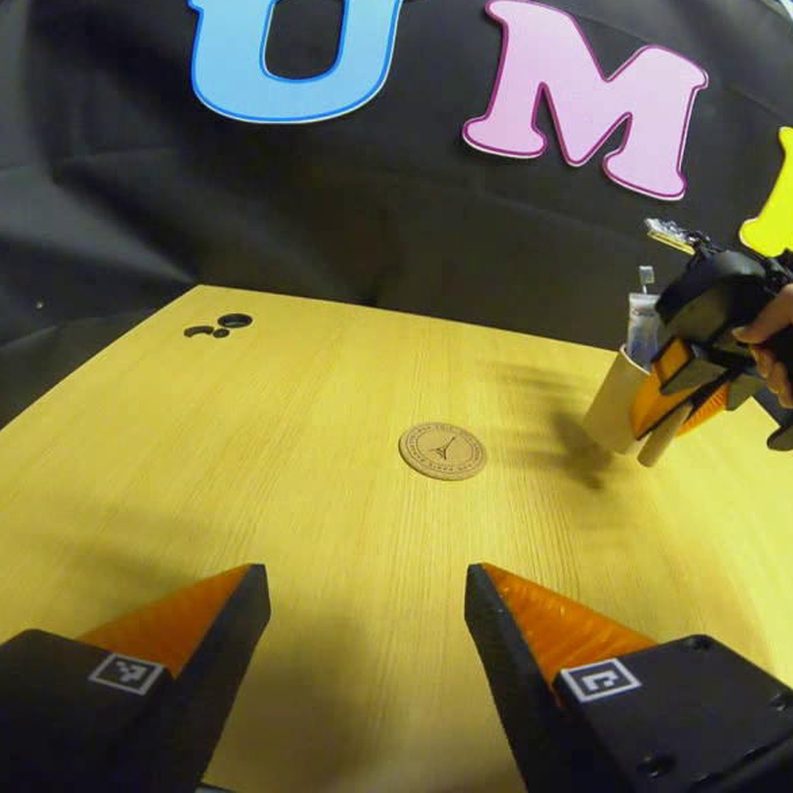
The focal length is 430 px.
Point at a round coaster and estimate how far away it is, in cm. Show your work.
Pixel: (439, 447)
Edge pixels: (400, 451), (484, 451)
Span in the image = 484 − 400 = 84 px
Actual span ≈ 8.6 cm
Depth = focal length × actual span ÷ span in the image = 430 × 8.6 ÷ 84 = 44.0 cm
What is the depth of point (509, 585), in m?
0.126
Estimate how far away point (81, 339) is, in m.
0.623
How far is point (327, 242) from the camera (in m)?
0.639
